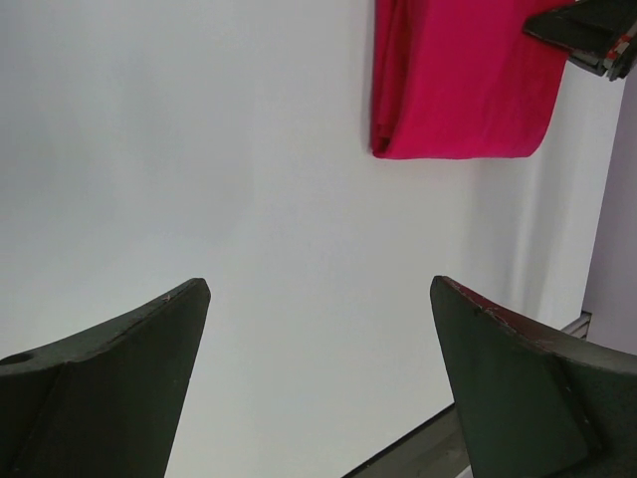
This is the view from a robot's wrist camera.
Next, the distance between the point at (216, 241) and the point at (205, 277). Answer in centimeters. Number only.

2.4

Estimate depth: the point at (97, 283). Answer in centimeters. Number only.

20.8

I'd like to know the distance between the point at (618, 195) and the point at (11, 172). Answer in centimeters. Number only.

85.3

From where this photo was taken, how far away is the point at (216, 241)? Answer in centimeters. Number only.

24.6

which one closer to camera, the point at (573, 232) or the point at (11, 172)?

point at (11, 172)

